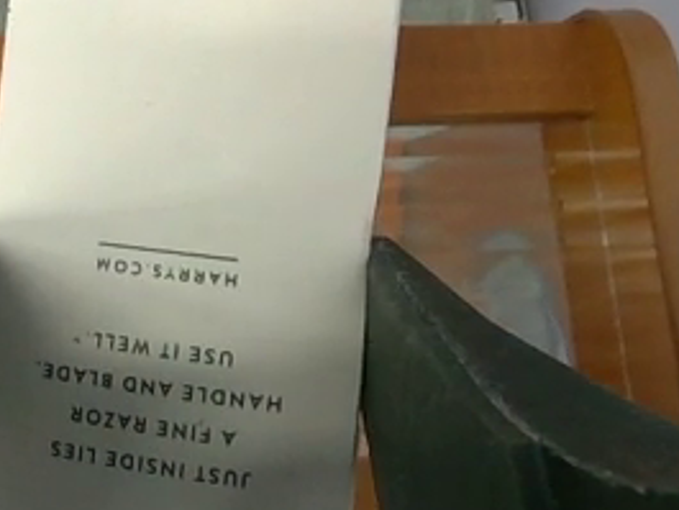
[INFO] depth of the long white box near (206, 114): 0.134 metres.
[INFO] camera depth of the point at (29, 137): 0.135 metres.
[INFO] true distance the long white box near (206, 114) to the point at (237, 219): 0.015 metres.
[INFO] farther from lens, the point at (657, 116) or the point at (237, 219): The point at (657, 116).
[INFO] the point at (657, 116) → the point at (290, 272) length: 0.099 metres.
